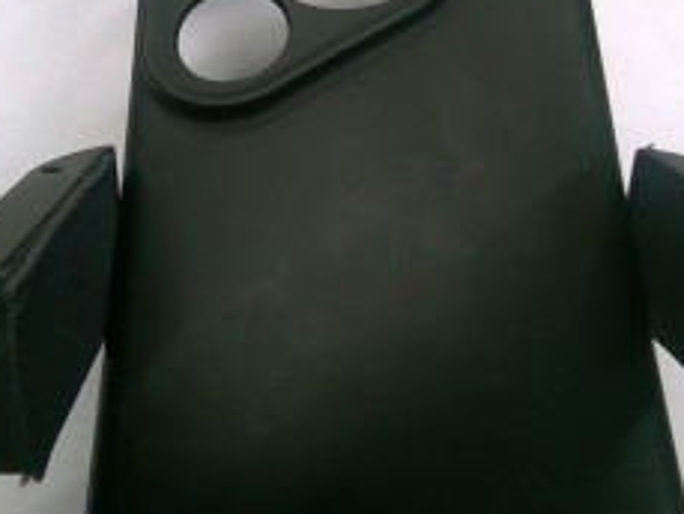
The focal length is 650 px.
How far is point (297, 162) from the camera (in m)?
0.10
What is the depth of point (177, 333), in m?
0.09
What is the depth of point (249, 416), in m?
0.09
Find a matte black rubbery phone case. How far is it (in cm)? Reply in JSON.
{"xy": [380, 372], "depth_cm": 8.6}
